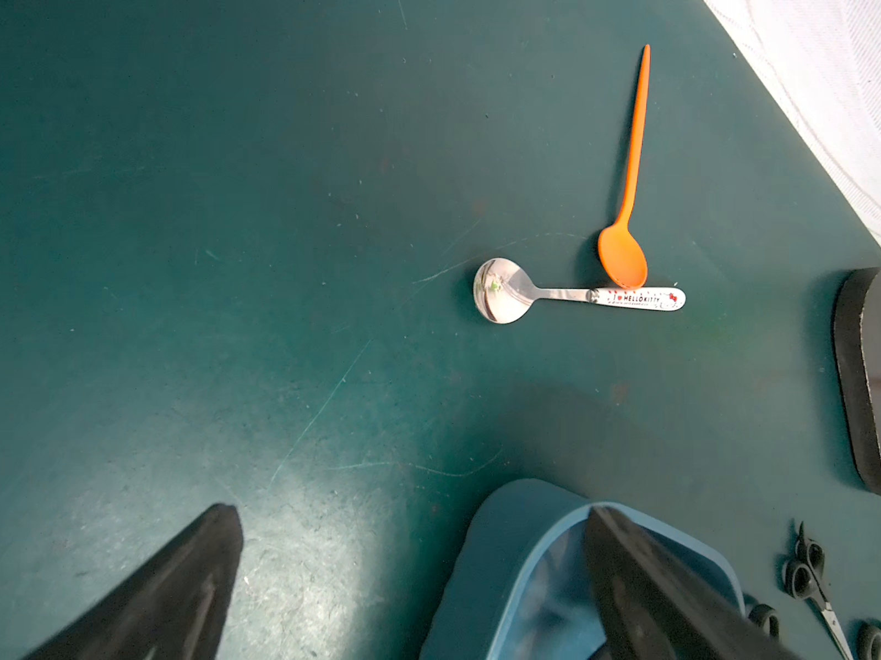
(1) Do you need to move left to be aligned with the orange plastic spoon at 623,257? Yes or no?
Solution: No
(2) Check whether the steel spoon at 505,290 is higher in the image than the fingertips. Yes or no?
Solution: Yes
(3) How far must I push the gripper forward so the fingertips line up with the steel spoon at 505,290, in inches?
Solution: 5.3 inches
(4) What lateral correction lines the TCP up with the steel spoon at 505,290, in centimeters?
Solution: Right by 5.2 centimeters
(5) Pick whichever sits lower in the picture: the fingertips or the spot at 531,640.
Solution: The spot at 531,640
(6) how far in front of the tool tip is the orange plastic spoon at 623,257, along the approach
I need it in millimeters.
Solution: 179 millimeters
